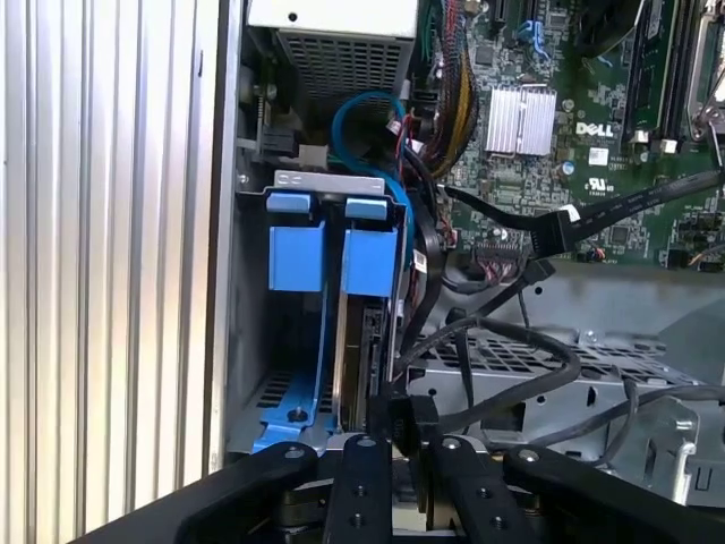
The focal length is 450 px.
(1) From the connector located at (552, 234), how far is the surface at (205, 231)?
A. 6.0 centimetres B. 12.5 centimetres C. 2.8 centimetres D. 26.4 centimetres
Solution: D.
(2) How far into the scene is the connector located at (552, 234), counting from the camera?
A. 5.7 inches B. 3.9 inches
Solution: A.
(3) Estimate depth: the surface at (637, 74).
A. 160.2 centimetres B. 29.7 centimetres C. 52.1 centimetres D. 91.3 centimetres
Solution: B.
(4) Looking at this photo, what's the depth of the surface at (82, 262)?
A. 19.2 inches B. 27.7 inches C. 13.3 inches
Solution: C.
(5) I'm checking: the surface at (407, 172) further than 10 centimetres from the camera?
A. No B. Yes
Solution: B.
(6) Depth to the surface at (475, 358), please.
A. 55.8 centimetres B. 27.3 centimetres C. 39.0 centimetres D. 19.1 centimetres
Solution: B.
